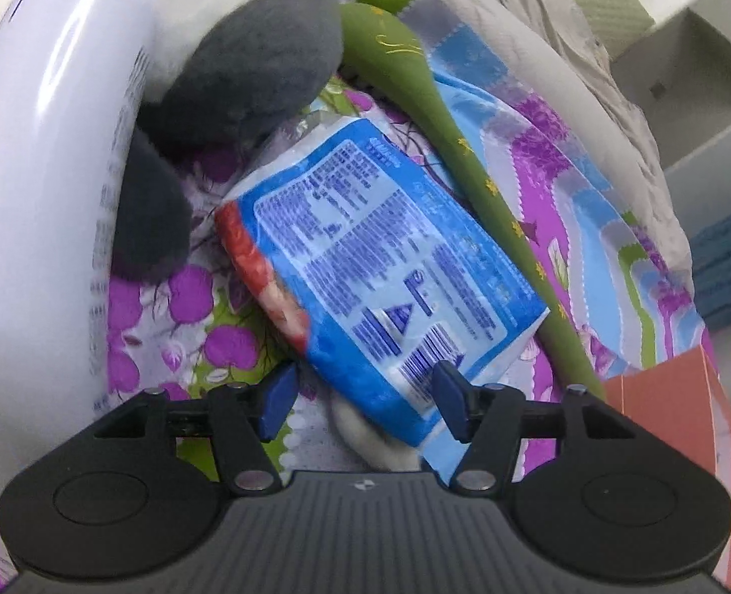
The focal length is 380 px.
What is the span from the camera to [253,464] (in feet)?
0.210

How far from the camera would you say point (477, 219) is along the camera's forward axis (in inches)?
10.92

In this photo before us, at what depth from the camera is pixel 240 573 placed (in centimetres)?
3.8

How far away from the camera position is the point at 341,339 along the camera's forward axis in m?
0.144

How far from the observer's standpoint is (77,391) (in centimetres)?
7.0

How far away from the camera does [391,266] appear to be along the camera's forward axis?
14.9 cm

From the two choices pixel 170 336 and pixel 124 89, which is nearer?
pixel 124 89

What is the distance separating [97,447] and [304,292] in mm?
98

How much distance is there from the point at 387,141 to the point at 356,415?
0.393 feet

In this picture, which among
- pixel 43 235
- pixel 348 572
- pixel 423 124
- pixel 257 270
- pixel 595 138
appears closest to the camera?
pixel 348 572

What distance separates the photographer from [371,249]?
0.150m

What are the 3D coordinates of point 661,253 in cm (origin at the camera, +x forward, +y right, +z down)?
(56.6, 58.1, -7.8)

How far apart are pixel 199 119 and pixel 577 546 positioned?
17.0 cm

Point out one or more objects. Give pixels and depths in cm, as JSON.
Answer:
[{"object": "grey-and-white plush toy", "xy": [247, 61], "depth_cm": 12.0}, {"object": "long green plush", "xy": [468, 167], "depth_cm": 26.9}]

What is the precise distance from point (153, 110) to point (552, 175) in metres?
0.412

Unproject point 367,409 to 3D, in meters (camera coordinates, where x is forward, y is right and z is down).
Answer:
(0.146, 0.001, 0.045)

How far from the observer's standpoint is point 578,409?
0.080 m

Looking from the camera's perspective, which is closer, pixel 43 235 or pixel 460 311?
pixel 43 235
